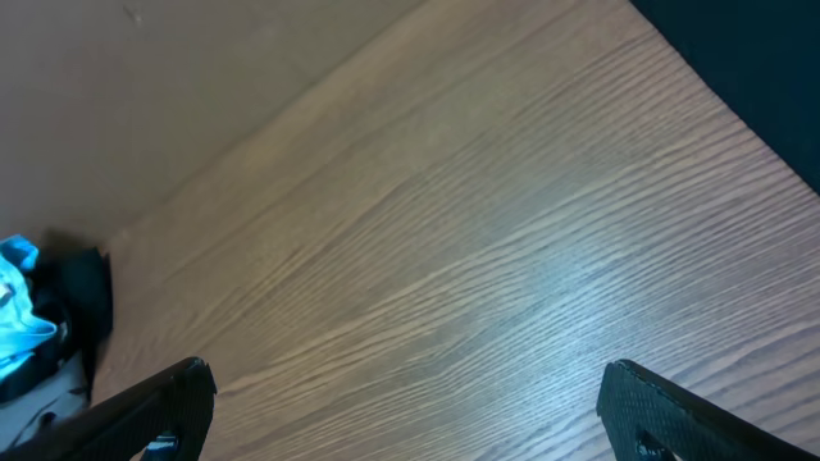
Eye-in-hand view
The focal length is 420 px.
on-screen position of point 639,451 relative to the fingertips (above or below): below
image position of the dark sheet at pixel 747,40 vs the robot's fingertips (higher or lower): higher
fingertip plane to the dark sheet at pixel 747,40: 12.4 inches
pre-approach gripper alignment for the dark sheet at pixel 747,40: 11.3 inches right, then 2.8 inches up
